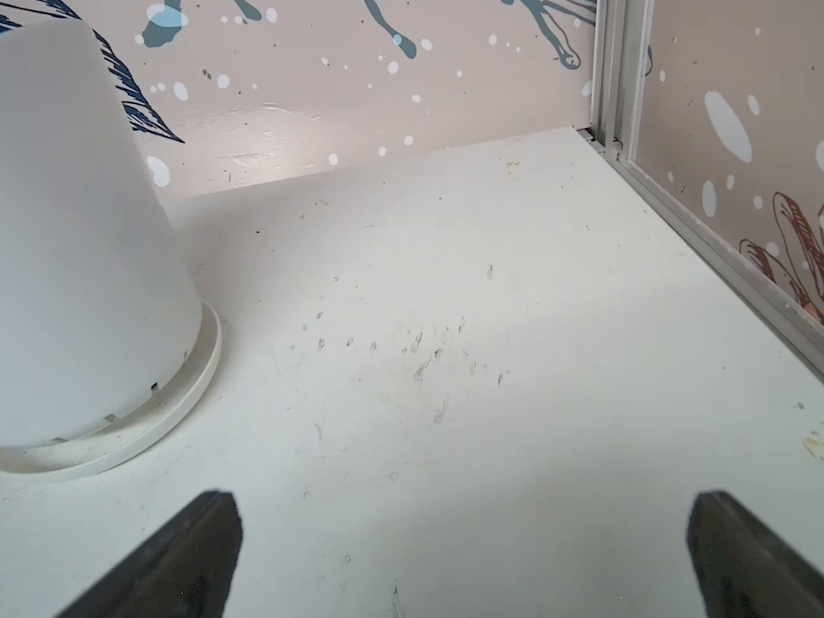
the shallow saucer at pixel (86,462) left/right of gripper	Left
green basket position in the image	Green basket not found
